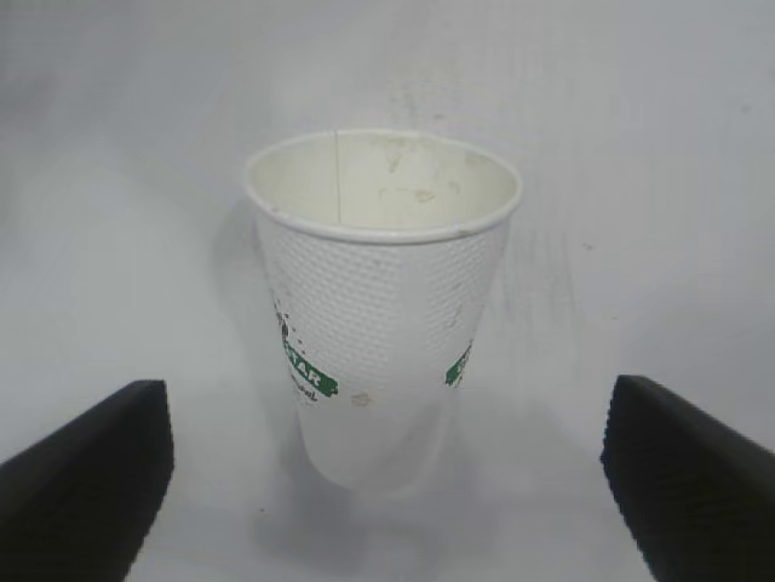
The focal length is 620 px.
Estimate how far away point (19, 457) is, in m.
0.09
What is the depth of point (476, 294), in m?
0.20
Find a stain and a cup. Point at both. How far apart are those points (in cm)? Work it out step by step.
Stain: at (361, 399), depth ~ 20.1 cm
Cup: at (396, 315), depth ~ 17.9 cm
Offset across the image ~ 3.0 cm
Depth offset = 20.1 - 17.9 = 2.2 cm
Distance = sqrt(offset across the image**2 + depth offset**2) = sqrt(3.0**2 + 2.2**2) = 3.7 cm
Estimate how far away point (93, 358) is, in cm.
28.9
